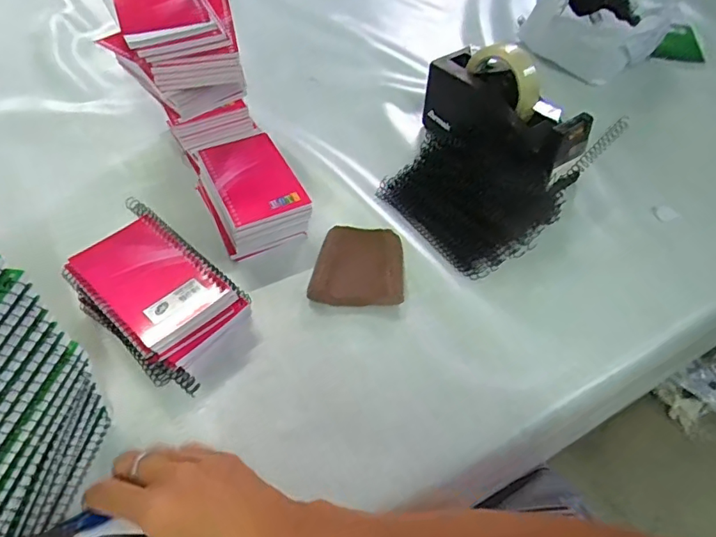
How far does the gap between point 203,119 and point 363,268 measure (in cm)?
23.6

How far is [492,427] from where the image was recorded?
1.366ft

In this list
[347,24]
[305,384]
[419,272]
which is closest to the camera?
[305,384]

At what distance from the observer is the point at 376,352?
17.89 inches

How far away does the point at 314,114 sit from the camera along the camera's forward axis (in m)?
0.703

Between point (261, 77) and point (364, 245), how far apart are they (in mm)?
389

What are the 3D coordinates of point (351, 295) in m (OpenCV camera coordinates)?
(-0.006, 0.025, 0.487)

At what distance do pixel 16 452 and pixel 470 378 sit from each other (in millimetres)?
329

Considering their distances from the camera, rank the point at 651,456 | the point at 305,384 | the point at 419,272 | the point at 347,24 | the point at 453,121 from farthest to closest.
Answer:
the point at 651,456
the point at 347,24
the point at 453,121
the point at 419,272
the point at 305,384

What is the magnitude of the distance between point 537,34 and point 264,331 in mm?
623

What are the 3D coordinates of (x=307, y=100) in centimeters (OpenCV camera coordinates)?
(-7.1, -23.9, 72.2)

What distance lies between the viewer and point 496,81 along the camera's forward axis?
1.876 ft

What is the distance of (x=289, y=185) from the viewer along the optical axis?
1.720 ft

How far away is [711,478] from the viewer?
128.1 centimetres

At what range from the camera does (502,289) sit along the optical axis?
0.503 m

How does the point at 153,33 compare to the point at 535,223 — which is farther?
the point at 535,223

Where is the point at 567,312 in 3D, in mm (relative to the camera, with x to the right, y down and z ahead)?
(199, 42, 481)

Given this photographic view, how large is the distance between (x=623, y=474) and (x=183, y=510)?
137.5 cm

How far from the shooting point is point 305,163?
2.057ft

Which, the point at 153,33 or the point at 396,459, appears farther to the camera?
the point at 153,33

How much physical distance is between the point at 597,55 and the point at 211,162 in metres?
0.572

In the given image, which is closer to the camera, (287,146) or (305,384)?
(305,384)

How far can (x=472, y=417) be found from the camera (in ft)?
1.375
